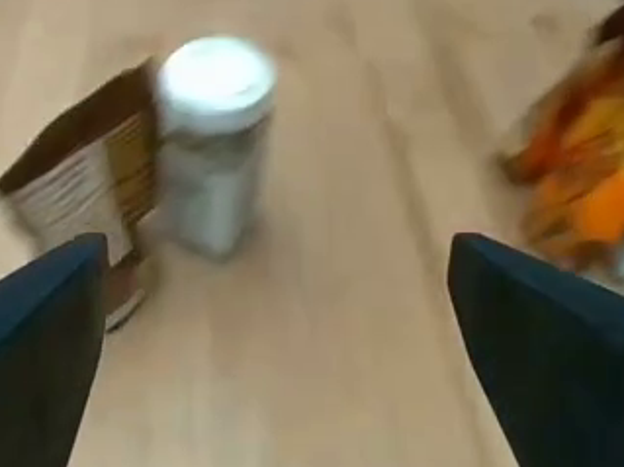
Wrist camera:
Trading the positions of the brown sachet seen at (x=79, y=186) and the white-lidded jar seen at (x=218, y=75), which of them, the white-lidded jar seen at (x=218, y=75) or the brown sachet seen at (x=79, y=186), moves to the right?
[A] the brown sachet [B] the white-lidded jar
[A] the brown sachet
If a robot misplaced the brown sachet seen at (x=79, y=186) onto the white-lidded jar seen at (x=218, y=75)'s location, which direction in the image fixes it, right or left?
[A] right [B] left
[B] left
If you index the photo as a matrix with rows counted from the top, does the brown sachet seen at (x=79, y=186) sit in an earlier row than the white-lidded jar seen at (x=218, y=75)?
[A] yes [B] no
[B] no
